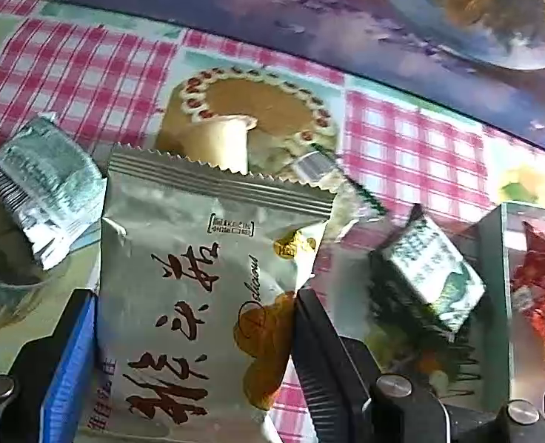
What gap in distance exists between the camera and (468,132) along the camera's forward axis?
334mm

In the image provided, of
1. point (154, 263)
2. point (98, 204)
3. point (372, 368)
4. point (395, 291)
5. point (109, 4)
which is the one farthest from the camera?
point (109, 4)

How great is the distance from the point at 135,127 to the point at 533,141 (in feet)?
1.07

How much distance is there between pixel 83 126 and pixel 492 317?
0.28 m

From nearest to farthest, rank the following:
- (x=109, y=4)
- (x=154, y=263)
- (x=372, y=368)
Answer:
(x=372, y=368) < (x=154, y=263) < (x=109, y=4)

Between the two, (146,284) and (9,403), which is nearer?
(9,403)

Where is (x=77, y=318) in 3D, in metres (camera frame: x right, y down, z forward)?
(-0.044, 0.023, 0.096)

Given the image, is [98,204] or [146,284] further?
[98,204]

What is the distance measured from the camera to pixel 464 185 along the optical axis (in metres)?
0.31

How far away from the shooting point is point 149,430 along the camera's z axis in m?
0.10

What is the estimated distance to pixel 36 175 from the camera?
207mm

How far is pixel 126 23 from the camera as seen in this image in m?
0.30

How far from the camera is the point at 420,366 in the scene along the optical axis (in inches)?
9.69

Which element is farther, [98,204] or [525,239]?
[525,239]

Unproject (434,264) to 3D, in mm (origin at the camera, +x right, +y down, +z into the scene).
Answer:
(92, 25, 246)

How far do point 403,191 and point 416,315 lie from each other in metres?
0.09

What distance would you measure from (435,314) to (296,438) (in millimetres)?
97

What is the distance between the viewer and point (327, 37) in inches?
12.02

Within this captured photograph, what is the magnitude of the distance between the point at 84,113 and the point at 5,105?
0.06 metres

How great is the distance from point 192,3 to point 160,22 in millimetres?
31

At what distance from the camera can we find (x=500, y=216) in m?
0.27

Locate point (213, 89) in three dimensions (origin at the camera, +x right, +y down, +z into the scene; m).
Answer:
(-0.037, -0.087, 0.288)

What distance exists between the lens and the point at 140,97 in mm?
274
